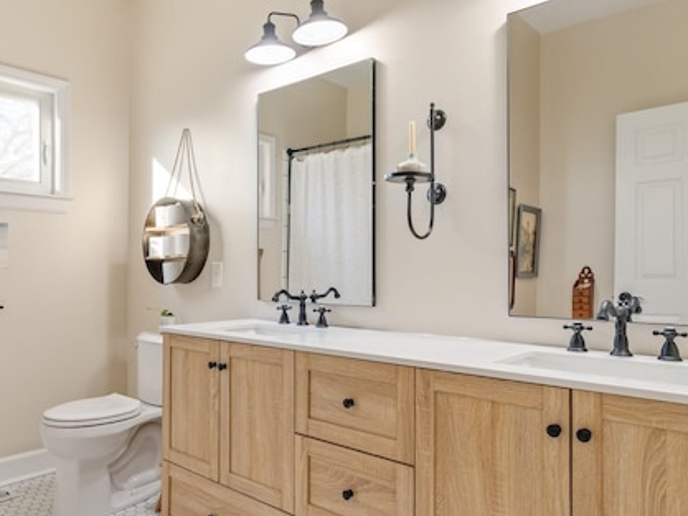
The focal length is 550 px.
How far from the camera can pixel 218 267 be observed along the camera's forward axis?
2.82 m

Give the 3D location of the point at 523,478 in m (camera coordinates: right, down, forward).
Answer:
(0.41, 0.51, 1.28)

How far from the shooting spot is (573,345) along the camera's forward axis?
166 centimetres

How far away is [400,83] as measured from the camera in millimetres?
2171

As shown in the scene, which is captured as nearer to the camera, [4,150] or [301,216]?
[301,216]

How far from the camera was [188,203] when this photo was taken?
2.93m

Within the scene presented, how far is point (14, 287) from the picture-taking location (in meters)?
2.89

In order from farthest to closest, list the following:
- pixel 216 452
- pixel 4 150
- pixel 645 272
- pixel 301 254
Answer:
pixel 4 150
pixel 301 254
pixel 216 452
pixel 645 272

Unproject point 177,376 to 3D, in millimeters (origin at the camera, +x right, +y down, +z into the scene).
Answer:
(-673, 479, 2143)

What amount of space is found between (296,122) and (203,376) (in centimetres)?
120

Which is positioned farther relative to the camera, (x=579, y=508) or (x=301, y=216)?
(x=301, y=216)

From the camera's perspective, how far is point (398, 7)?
2184mm

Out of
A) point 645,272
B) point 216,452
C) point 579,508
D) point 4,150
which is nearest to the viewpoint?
point 579,508

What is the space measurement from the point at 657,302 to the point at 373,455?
90 centimetres

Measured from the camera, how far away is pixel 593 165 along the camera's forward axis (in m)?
1.74

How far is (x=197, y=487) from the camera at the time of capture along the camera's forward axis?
204 centimetres

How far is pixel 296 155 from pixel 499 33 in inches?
38.6

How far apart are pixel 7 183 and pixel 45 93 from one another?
2.01ft

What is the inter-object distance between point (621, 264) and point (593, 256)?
0.08 metres

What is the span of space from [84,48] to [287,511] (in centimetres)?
294

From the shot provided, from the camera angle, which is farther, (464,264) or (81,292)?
(81,292)

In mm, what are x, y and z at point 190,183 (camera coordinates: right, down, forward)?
(-861, -412, 3012)

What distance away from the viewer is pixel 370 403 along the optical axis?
1548 millimetres
